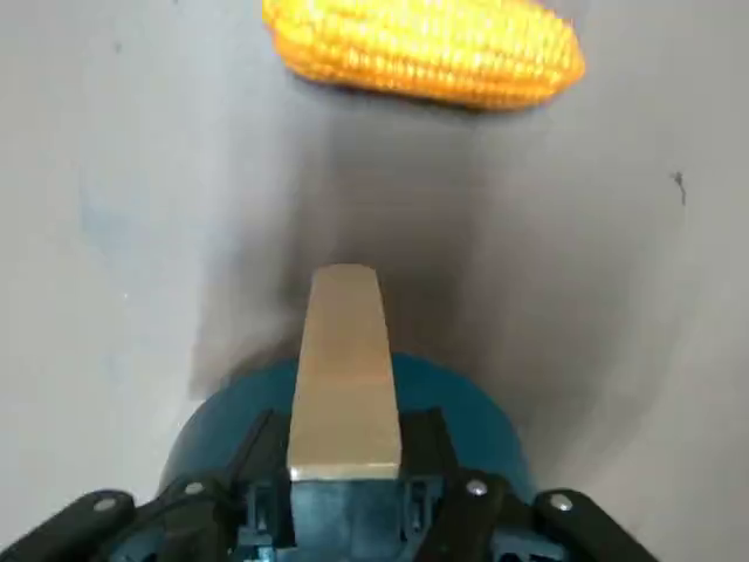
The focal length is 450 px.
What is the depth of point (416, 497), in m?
0.105
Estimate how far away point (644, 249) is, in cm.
25.8
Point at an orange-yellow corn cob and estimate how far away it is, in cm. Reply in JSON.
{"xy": [421, 49], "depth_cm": 17.1}
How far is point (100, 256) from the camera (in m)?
0.240
